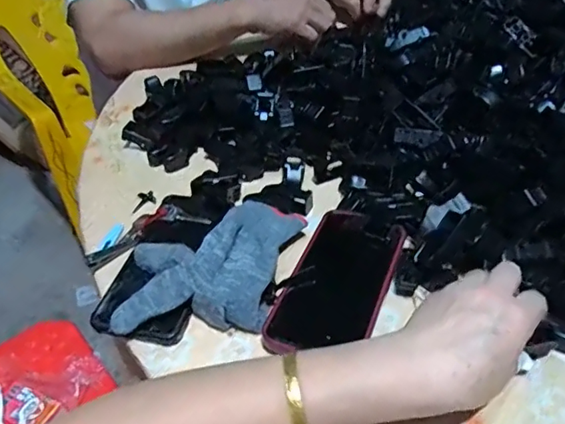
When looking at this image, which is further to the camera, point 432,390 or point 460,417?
point 460,417

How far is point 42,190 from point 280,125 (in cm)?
191.2

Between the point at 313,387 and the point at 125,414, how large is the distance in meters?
0.107

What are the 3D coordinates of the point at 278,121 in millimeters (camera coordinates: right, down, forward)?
(-4, -102, 572)

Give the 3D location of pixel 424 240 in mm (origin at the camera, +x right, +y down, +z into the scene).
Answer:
(118, 23, 428)

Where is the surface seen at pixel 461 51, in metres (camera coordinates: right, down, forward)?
(0.185, -0.167, 0.529)

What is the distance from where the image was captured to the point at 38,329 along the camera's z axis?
81.1 centimetres

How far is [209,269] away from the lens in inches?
15.97

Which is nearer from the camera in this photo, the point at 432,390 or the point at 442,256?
the point at 432,390

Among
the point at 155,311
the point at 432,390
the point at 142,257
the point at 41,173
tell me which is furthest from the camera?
the point at 41,173

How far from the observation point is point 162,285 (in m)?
0.406

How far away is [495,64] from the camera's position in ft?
1.701

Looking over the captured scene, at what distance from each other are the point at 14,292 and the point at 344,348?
1.549 metres

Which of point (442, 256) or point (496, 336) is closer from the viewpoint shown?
point (496, 336)

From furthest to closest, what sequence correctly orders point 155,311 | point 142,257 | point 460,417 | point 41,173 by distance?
point 41,173
point 142,257
point 155,311
point 460,417

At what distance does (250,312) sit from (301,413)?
0.116m

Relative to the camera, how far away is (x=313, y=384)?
0.295 meters

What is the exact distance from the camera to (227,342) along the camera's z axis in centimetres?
40.2

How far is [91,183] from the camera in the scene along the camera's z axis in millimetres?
573

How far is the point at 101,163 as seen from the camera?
60.1cm

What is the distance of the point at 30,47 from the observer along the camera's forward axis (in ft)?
4.838

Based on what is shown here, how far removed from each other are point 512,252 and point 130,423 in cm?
30.3

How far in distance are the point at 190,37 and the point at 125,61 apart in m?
0.112
